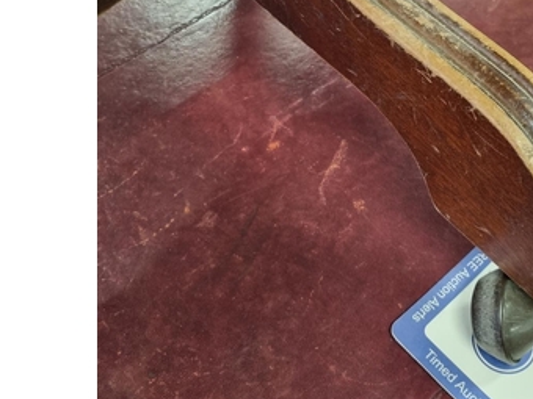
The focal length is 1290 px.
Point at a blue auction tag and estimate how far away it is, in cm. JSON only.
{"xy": [524, 382], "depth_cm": 72.8}
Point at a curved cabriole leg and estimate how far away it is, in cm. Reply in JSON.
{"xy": [406, 53], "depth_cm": 67.3}
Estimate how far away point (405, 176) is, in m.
0.84
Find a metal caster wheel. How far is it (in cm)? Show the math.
Position in the image: (505, 318)
Opposite edges: (488, 274), (521, 359)
Size in the image = √((521 - 488)² + (359 - 274)²) = 91 px
True size ≈ 4.9 cm
Depth = focal length × true size / size in the image = 1290 × 4.9 / 91 = 69.5 cm
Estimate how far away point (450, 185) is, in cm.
69.3
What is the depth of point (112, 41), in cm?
93.1
